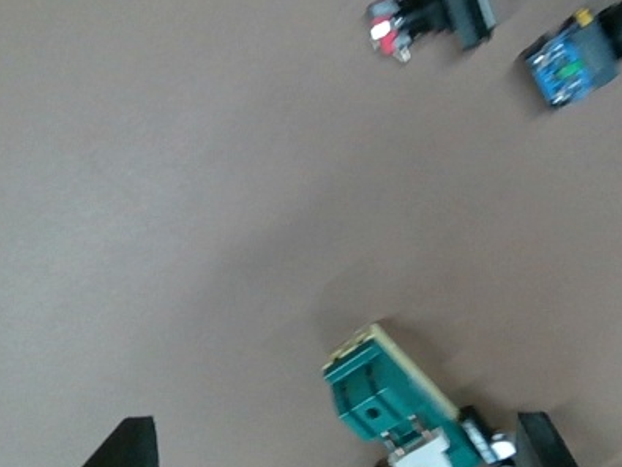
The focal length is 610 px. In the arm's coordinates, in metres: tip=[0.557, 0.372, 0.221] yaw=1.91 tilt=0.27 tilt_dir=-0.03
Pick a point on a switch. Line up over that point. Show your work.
Switch: pixel (389, 401)
Spot straight below the gripper: (392, 170)
Offset right in the image ≈ 0.001 m
Offset up in the image ≈ -0.135 m
Image right, in the arm's axes = (cos(yaw), sin(yaw)) = (cos(1.91), sin(1.91)) = (-0.333, 0.943)
Image up, in the arm's axes = (-sin(yaw), cos(yaw)) = (-0.943, -0.333)
Move = offset right × image right + offset up × image up = 0.001 × (-0.333, 0.943) + (-0.135) × (-0.943, -0.333) = (0.127, 0.046) m
New position = tip + move = (0.557, 0.372) + (0.127, 0.046) = (0.684, 0.418) m
Length of the move = √(0.127² + 0.046²) = 0.135 m
Lined up already (within 0.02 m)? 0.135 ≥ 0.02, so no
